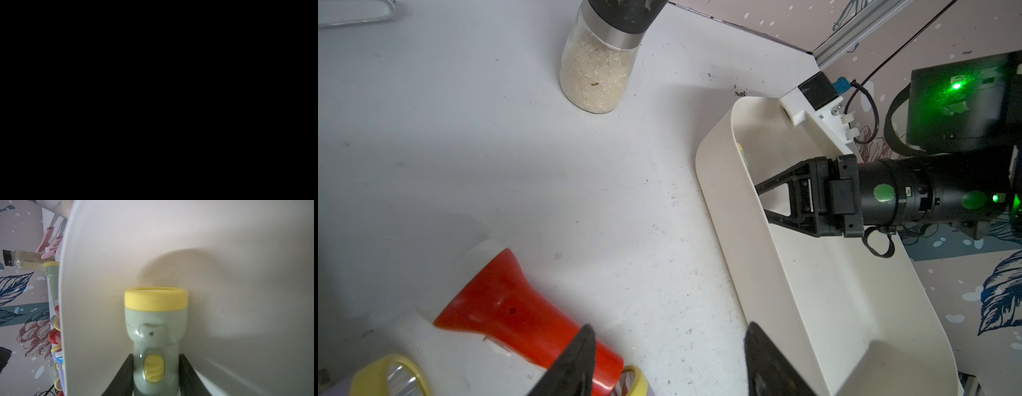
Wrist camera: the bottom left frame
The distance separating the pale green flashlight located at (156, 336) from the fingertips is 4.4 centimetres.
